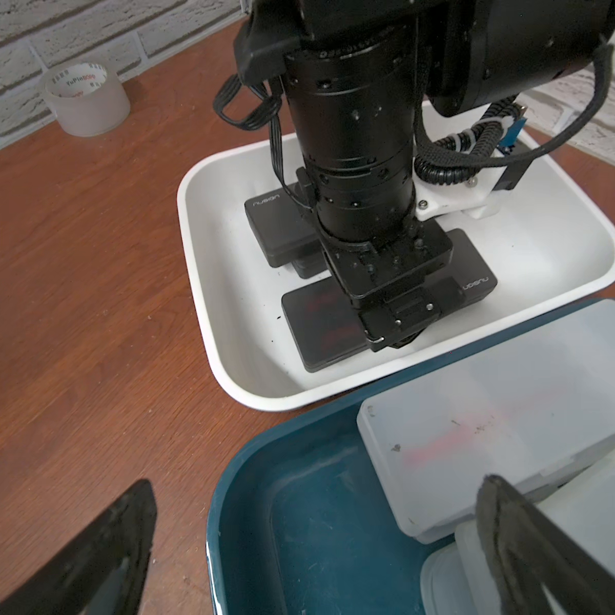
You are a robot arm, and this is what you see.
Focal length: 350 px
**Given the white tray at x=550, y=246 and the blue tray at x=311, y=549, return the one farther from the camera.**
white tray

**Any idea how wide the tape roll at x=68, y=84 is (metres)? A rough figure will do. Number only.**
0.09

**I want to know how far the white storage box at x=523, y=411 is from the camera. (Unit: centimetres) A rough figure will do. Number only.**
20

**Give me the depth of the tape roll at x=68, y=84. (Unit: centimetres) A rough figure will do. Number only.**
48

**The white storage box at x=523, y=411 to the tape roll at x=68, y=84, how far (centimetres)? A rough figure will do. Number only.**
65

